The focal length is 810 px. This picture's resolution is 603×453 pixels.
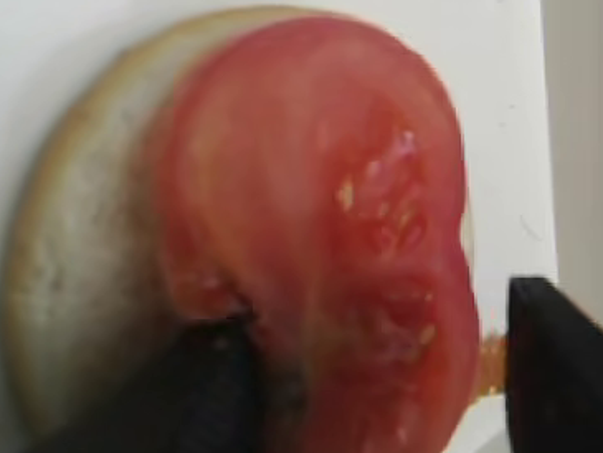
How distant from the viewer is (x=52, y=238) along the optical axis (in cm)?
11.2

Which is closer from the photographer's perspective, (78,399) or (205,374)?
(205,374)

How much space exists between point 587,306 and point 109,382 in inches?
5.50

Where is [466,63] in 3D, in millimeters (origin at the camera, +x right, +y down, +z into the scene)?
(37, -36, 175)

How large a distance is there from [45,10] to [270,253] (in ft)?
0.160

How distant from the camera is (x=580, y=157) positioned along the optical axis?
198 millimetres

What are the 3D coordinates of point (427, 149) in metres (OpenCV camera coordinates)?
(0.018, -0.011, 0.114)

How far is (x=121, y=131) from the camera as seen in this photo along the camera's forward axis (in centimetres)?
11.3

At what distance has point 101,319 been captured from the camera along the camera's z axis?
116 mm

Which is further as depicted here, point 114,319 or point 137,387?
point 114,319

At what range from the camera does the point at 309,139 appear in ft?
0.330

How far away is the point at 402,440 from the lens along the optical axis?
0.366ft

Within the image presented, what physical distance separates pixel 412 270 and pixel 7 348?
58 millimetres

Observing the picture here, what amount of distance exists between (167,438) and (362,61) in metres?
0.055

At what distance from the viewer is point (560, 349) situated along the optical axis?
92 millimetres

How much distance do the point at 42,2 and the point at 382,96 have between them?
0.164 feet

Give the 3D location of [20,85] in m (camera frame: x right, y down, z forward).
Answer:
(-0.039, -0.020, 0.117)

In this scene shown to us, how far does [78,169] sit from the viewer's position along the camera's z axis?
11.2 centimetres

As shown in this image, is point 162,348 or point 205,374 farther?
point 162,348

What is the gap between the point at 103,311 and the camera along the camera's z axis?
0.379 feet
